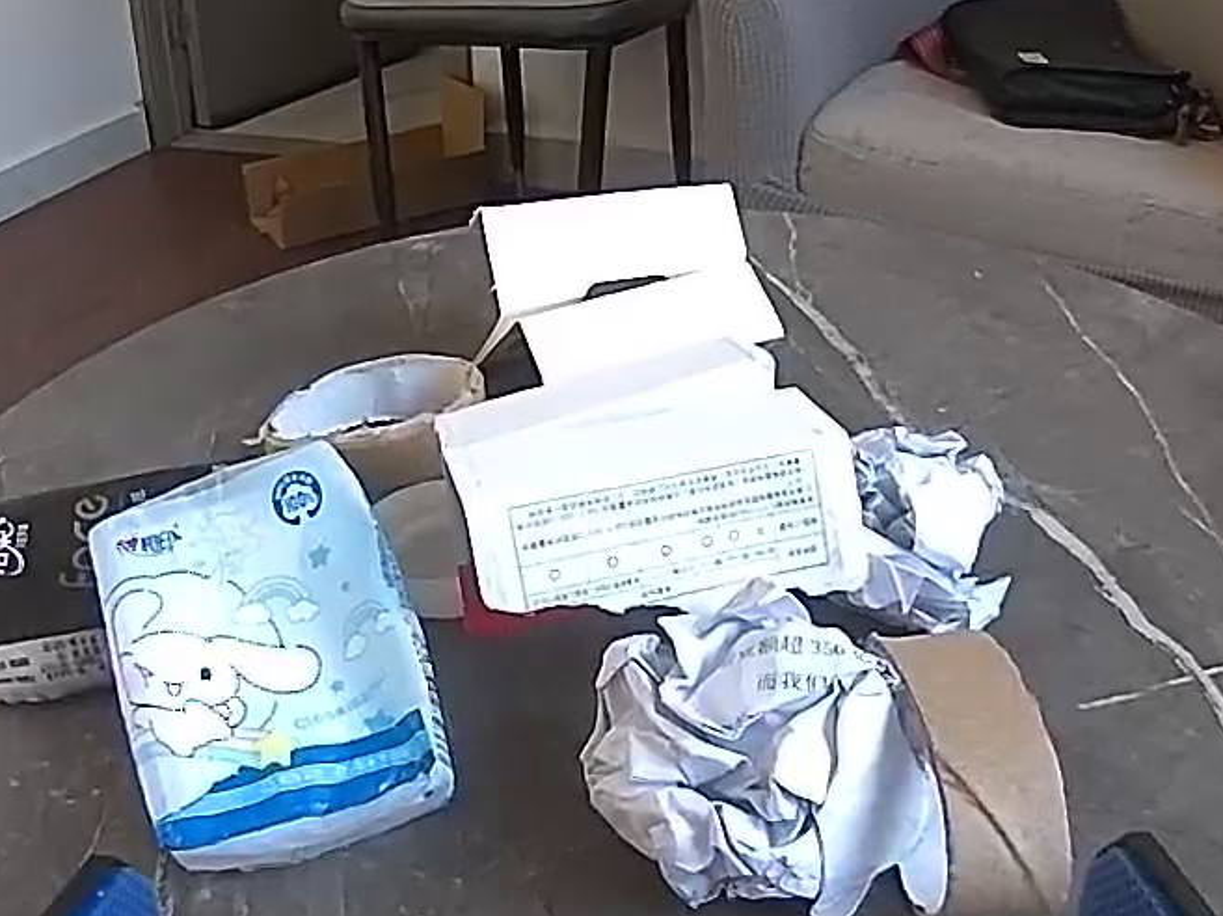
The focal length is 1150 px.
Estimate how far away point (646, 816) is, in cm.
17.4
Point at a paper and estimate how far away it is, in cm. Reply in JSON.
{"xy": [758, 758], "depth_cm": 17.7}
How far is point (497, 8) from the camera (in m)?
1.305
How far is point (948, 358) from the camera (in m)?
0.347
